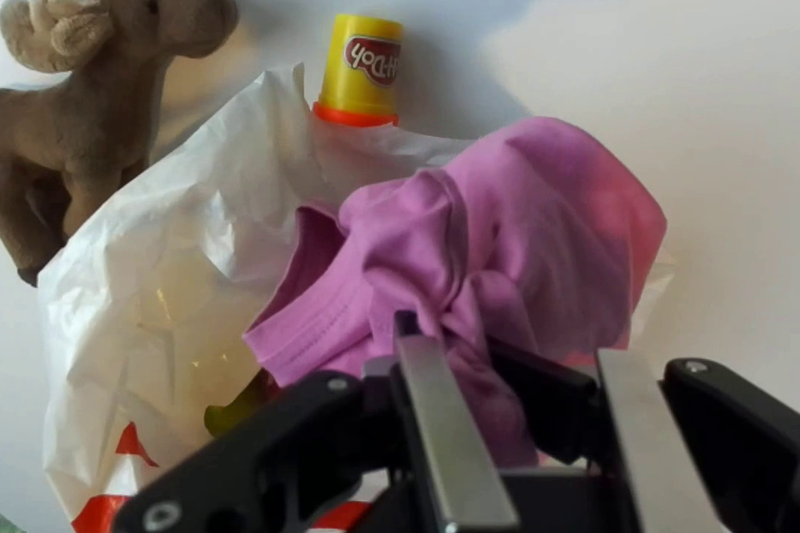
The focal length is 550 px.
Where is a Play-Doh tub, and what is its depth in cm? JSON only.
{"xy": [361, 71], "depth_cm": 29.5}
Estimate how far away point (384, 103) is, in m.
0.303
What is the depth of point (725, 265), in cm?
38.6
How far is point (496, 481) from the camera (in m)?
0.080
